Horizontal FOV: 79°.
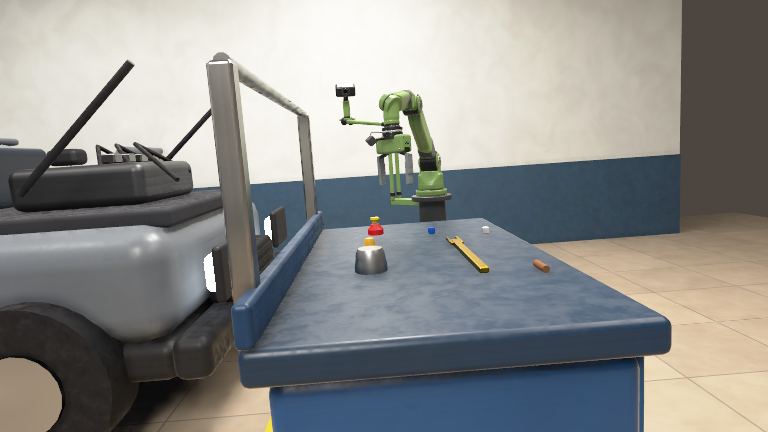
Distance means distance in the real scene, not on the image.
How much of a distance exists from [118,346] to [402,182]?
3.631 m

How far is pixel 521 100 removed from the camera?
5.088m

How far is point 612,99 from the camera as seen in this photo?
5.124 m

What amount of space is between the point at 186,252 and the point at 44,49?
14.119ft

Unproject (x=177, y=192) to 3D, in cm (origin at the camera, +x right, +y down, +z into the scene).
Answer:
(-118.4, -13.5, 267.4)

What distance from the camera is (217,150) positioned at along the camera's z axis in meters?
0.701

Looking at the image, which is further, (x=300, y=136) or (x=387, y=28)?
(x=387, y=28)

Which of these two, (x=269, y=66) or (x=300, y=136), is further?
(x=269, y=66)

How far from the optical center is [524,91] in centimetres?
507.6

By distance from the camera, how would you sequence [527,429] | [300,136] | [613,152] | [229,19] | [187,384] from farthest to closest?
[613,152] → [229,19] → [187,384] → [300,136] → [527,429]

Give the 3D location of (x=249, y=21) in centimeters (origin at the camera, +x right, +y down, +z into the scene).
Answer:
(-140.6, -203.4, 487.4)

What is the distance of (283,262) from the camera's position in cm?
92.6

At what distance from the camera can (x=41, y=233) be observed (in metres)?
1.901

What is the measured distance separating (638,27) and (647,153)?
1364 millimetres

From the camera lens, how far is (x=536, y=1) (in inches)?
195.26

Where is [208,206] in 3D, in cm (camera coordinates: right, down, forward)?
(-91.4, -4.9, 242.8)

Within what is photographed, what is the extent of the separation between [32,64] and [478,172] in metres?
4.834

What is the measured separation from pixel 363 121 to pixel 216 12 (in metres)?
3.584

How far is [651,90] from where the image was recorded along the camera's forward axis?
512.8cm

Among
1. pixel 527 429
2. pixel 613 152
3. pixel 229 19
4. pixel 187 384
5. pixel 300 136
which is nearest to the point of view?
pixel 527 429

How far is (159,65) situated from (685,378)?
5.200 m

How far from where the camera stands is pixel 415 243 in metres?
1.365
